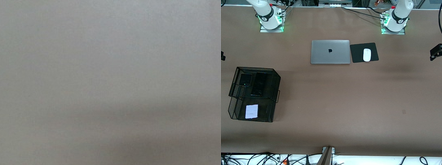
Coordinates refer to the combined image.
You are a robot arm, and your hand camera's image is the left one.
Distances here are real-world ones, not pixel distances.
the spot at (77, 147) → the spot at (155, 65) length	0.22 m
the spot at (77, 147) depth from viewpoint	0.62 m
Euclidean the spot at (153, 14)–the spot at (57, 6)	0.17 m
the spot at (65, 106) distance to camera	0.61 m
camera depth of the spot at (155, 65)	0.56 m
the spot at (57, 6) range from camera	0.58 m
distance camera to the spot at (153, 14)	0.55 m
the spot at (193, 2) z-depth	0.53 m
